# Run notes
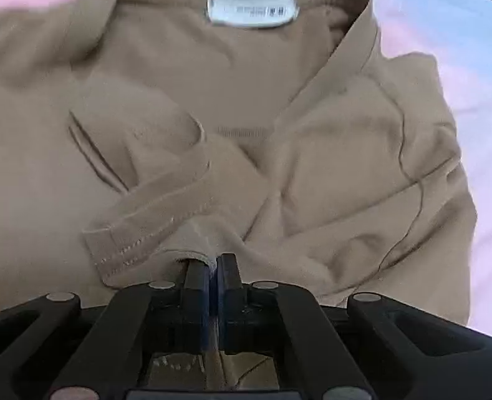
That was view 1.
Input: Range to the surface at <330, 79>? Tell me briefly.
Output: Maybe 215 millimeters.
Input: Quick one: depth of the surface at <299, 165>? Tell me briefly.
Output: Approximately 190 millimeters.
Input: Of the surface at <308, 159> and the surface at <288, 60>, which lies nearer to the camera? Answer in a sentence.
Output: The nearer one is the surface at <308, 159>.
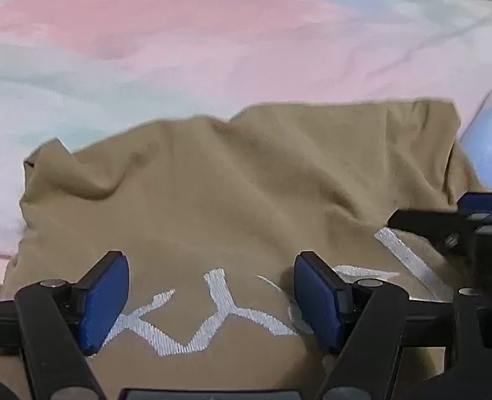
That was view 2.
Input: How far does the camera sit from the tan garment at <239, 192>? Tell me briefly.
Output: 188 millimeters.
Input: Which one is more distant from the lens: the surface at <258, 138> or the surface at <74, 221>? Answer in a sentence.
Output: The surface at <258, 138> is the farther one.
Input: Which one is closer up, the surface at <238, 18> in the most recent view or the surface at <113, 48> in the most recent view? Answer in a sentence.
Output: I'd say the surface at <113, 48> in the most recent view.
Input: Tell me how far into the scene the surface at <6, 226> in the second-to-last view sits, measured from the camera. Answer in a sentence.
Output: I'd estimate 153 millimeters.
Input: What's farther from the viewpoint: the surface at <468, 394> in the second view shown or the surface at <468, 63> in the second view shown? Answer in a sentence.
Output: It's the surface at <468, 63> in the second view shown.
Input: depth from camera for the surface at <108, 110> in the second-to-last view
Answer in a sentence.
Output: The surface at <108, 110> in the second-to-last view sits about 183 millimeters away.
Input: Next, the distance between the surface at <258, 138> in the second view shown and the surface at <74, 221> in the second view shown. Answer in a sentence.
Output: It's about 87 millimeters.
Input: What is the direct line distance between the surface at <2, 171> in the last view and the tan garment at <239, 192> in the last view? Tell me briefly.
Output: approx 140 millimeters
